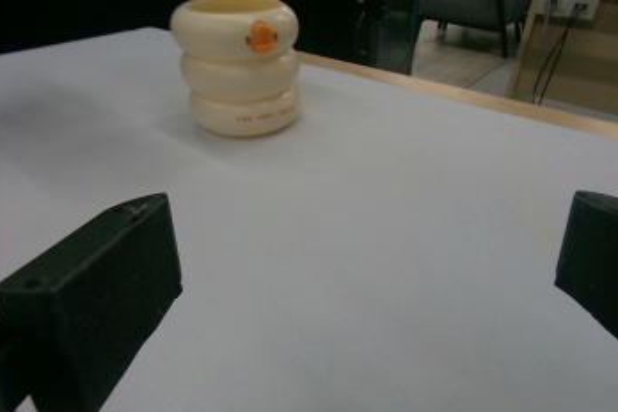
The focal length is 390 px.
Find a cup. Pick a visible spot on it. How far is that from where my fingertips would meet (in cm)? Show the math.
Where the fingertips would meet: at (370, 235), depth ≈ 11.2 cm
Cup: at (237, 68), depth ≈ 30.3 cm
Ahead = object depth - fingertip depth = 30.3 - 11.2 = 19.1 cm
Right of the fingertips ≈ -9.0 cm
Down from the fingertips ≈ -12.0 cm
Distance = sqrt(ahead^2 + right^2 + down^2) = sqrt(19.1^2 + (-9.0)^2 + (-12.0)^2) = 24.3 cm
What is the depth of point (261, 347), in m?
0.177
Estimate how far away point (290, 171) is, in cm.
29.9
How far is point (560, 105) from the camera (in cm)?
138.1
